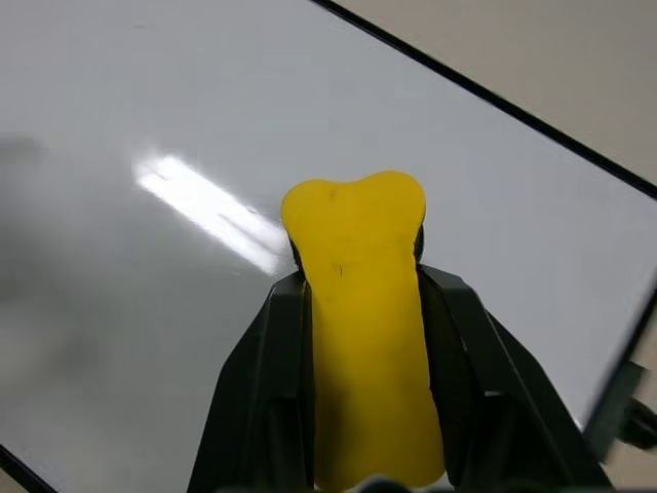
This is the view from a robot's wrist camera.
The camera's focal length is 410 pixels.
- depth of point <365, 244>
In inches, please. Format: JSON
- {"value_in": 4}
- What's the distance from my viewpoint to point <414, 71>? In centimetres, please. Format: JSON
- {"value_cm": 15}
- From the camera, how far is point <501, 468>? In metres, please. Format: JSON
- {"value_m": 0.06}
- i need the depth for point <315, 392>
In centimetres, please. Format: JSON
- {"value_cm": 8}
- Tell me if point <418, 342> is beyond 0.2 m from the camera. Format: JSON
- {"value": false}
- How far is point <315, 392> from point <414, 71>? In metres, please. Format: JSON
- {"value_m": 0.13}
